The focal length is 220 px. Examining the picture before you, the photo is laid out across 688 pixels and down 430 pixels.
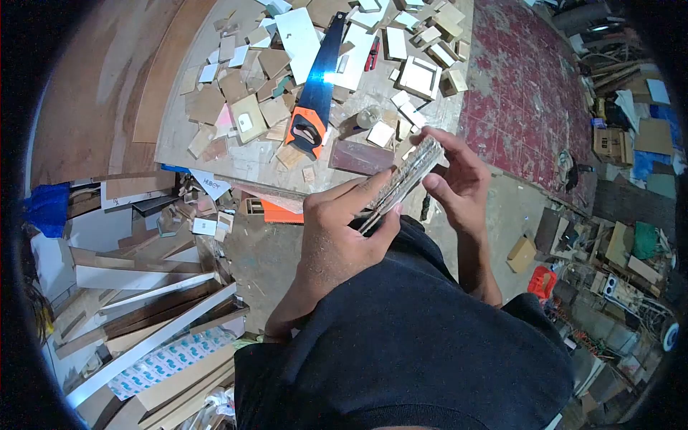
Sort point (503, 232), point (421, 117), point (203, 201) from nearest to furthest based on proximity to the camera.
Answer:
point (421, 117) < point (203, 201) < point (503, 232)

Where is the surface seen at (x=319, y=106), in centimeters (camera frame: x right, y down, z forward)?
(-11.2, -35.7, 60.9)

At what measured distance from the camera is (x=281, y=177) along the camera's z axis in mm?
676

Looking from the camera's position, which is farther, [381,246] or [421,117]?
[421,117]

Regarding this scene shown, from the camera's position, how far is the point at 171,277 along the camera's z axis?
1.081 metres

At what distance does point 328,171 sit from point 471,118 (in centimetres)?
123.8

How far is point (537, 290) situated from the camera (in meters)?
1.819

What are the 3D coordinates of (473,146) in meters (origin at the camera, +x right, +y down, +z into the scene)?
(0.845, -0.551, 1.360)

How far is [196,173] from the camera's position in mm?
1113

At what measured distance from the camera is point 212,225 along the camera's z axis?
1334 mm

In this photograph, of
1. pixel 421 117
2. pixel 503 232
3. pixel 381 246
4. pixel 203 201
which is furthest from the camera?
pixel 503 232

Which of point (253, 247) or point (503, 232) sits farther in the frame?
point (503, 232)

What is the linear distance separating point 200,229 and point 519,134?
8.561 ft

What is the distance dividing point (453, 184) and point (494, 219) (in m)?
1.732

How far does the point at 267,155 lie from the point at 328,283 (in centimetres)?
57.4

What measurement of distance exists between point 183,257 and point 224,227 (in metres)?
0.399

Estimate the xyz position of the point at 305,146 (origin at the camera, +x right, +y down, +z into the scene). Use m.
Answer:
(-0.159, -0.240, 0.654)

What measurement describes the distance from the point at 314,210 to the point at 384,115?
603 millimetres

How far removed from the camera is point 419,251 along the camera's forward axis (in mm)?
396

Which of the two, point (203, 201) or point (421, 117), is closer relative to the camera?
point (421, 117)

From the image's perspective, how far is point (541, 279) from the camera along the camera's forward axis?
5.919ft

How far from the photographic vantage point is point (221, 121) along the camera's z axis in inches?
23.52

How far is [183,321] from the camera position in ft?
3.237
